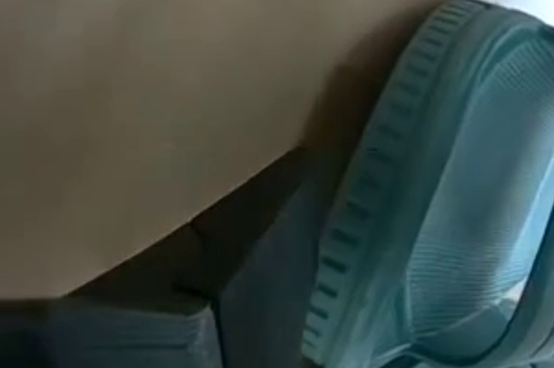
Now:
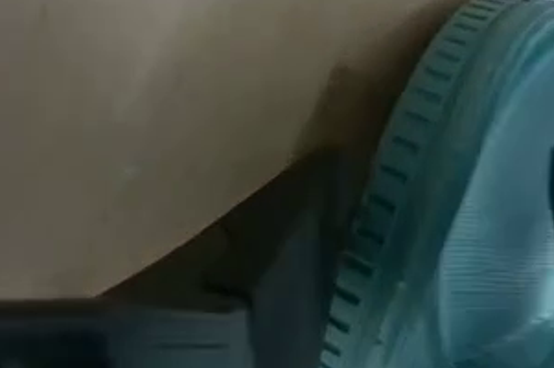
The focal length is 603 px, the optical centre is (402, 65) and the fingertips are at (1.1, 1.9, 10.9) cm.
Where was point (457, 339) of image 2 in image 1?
[417, 319]
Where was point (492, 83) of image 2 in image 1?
[464, 80]
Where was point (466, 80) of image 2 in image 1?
[441, 76]
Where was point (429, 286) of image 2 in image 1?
[404, 265]
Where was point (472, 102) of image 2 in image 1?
[447, 96]
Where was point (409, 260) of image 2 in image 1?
[394, 232]
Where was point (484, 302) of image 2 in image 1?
[441, 286]
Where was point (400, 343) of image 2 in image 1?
[381, 310]
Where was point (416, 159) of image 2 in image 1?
[399, 146]
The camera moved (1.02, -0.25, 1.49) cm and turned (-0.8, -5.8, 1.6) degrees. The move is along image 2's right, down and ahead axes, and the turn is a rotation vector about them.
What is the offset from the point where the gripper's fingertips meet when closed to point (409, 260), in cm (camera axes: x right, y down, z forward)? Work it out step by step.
Match in image 1: (394, 232)
Lens distortion: small
With the camera's turn undone = (394, 232) rotated by (0.8, 5.8, -1.6) degrees = (460, 223)
Disparity in x = 460 - 409 = 51 px
Pixels from centre = 460 - 402 = 58 px
Depth = (focal length × move right - pixels from centre × move ahead) / disparity = (603 × 1.02 - 58 × 1.49) / 51 = (615.06 - 86.42) / 51 = 528.64 / 51 = 10.4 cm
Right of the camera = (x - centre x) × depth / focal length = (409 - 402) × 10.4 / 603 = 0.1 cm
Down from the camera = (y - centre y) × depth / focal length = (260 - 65) × 10.4 / 603 = 3.4 cm
Offset = (right, down, depth) - fingertips = (0.1, 3.4, 10.4) - (1.1, 1.9, 10.9) = (-1.0, 1.5, -0.5) cm
Between the fingers? maybe
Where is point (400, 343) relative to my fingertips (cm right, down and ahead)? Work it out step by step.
Match in image 1: (381, 310)
Lens distortion: small
With the camera's turn undone = (381, 310) rotated by (0.8, 5.8, -1.6) degrees = (449, 300)
Disparity in x = 449 - 400 = 49 px
Pixels from centre = 449 - 402 = 47 px
Depth = (focal length × move right - pixels from centre × move ahead) / disparity = (603 × 1.02 - 47 × 1.49) / 49 = (615.06 - 70.03) / 49 = 545.03 / 49 = 11.1 cm
Right of the camera = (x - centre x) × depth / focal length = (400 - 402) × 11.1 / 603 = 0.0 cm
Down from the camera = (y - centre y) × depth / focal length = (343 - 65) × 11.1 / 603 = 5.1 cm
Offset = (right, down, depth) - fingertips = (0.0, 5.1, 11.1) - (1.1, 1.9, 10.9) = (-1.1, 3.2, 0.2) cm
Between the fingers? no
